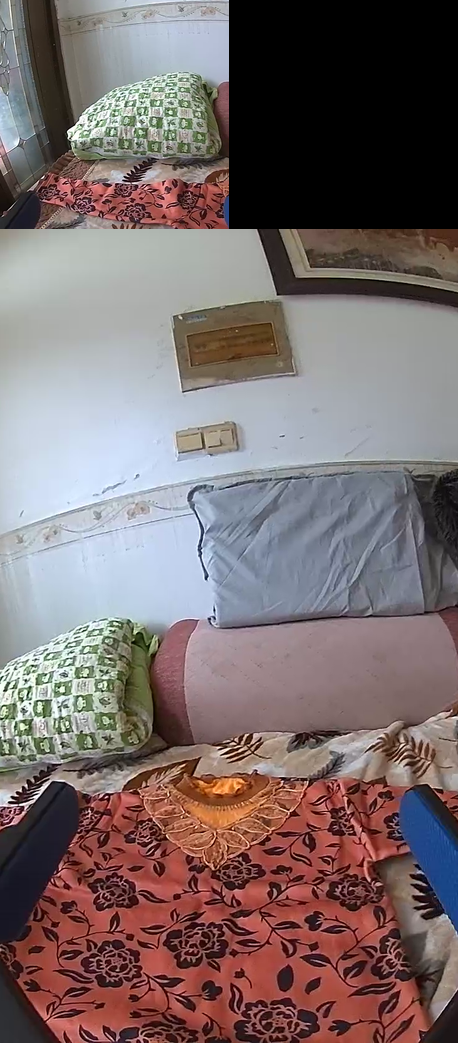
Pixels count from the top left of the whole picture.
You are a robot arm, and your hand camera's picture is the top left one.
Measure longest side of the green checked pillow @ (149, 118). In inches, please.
22 inches end to end.
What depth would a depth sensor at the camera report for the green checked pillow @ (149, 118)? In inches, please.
Approximately 29 inches.
